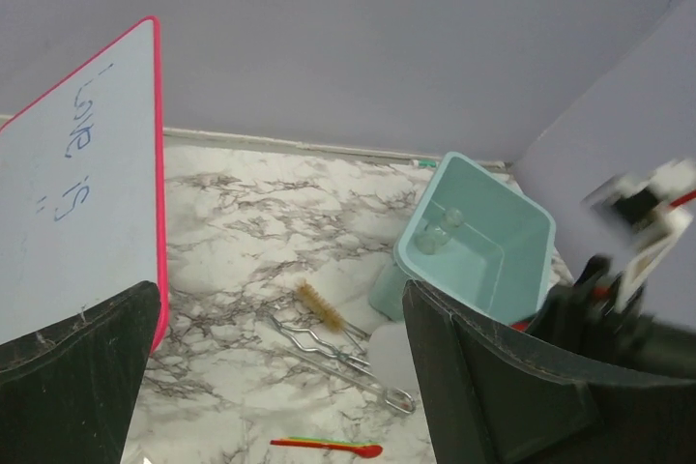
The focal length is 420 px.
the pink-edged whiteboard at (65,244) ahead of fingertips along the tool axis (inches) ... 6.3
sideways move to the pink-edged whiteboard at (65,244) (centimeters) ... 20.9 to the left
